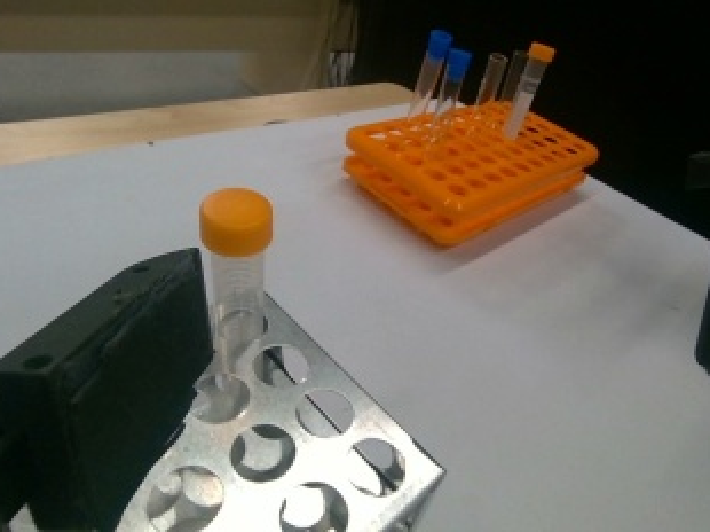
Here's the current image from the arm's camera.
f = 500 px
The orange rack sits 37.6 centimetres from the camera.
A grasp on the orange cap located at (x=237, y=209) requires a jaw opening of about 2.0 centimetres.
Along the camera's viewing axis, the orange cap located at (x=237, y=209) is 14.5 centimetres out.
